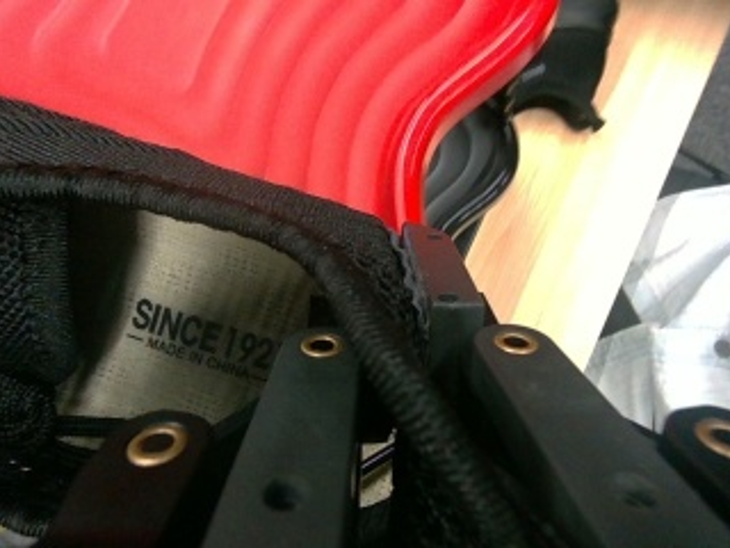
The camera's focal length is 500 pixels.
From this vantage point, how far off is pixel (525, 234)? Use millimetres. About 523 millimetres.
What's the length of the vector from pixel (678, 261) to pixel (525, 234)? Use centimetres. Estimated: 16.2 centimetres.
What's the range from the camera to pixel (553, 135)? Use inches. Somewhere near 21.0 inches.
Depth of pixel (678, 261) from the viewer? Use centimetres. Depth: 52.0 centimetres.
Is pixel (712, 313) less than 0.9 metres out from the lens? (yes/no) Yes
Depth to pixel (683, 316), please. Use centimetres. Close to 47.5 centimetres.
